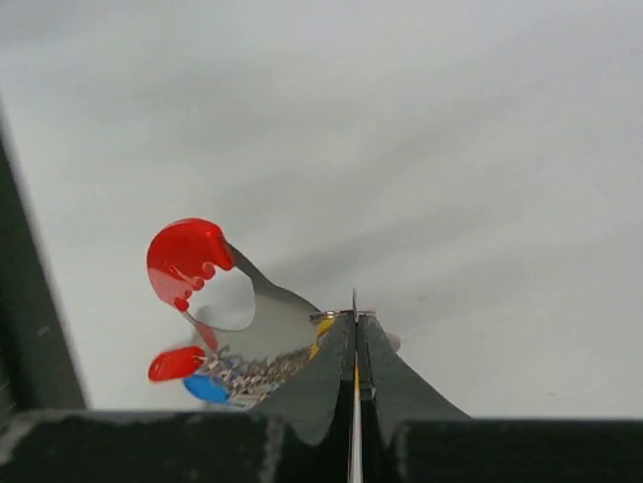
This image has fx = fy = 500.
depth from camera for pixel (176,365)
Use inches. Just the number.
13.6
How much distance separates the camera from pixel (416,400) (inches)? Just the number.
3.2
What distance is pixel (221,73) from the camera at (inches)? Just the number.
16.2
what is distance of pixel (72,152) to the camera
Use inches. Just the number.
15.0
